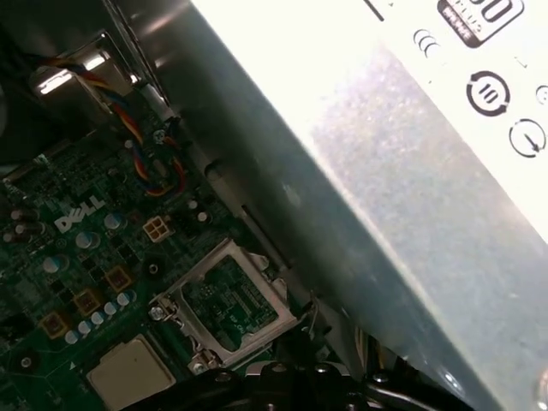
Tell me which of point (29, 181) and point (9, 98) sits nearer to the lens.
point (9, 98)

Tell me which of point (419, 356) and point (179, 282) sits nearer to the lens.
point (419, 356)

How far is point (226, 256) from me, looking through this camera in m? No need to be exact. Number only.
0.18

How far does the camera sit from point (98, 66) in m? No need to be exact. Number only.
0.16

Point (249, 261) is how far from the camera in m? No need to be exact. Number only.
0.18

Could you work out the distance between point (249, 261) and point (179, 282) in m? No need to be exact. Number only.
0.04

